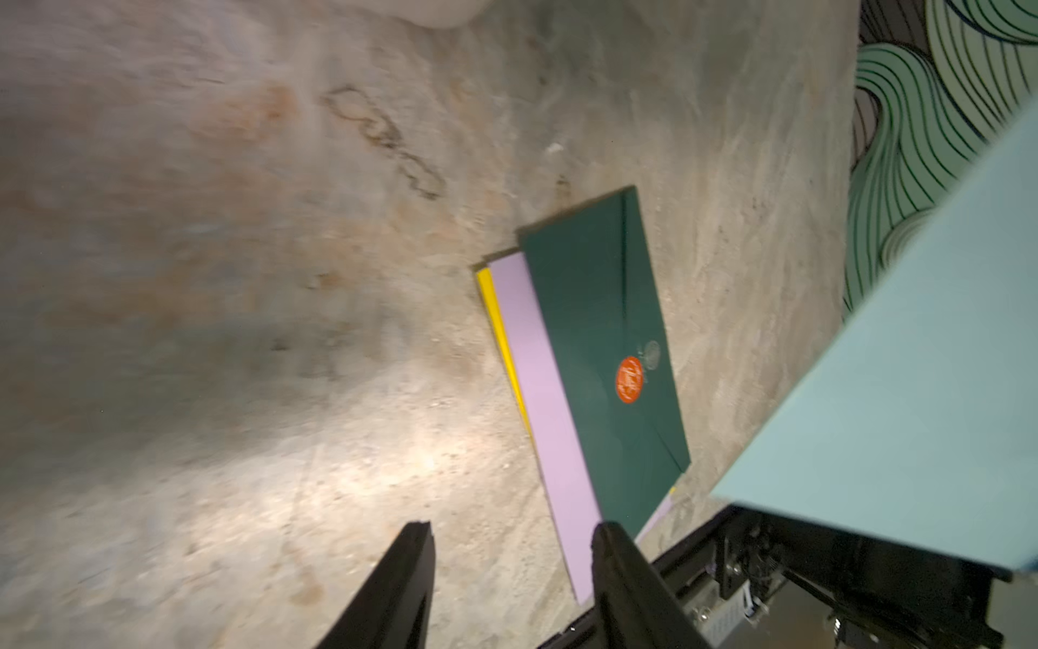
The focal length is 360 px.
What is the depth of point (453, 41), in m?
0.17
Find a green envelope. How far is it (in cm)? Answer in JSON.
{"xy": [589, 251], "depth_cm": 23.0}
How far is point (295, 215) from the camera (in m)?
0.14
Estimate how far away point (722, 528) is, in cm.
35.0
